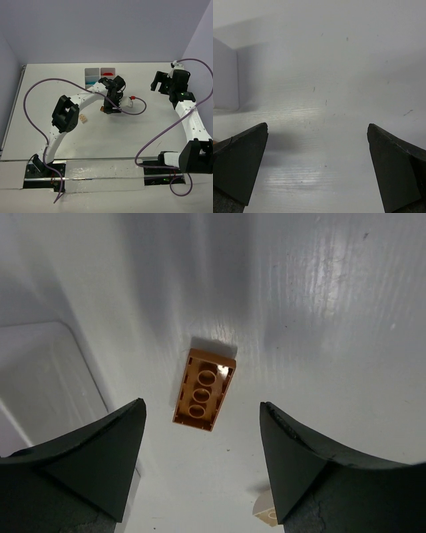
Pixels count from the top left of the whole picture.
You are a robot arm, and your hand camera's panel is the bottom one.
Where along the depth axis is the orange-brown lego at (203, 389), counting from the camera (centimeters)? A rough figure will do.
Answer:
18 centimeters
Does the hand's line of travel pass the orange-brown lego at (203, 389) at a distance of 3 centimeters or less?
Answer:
Yes
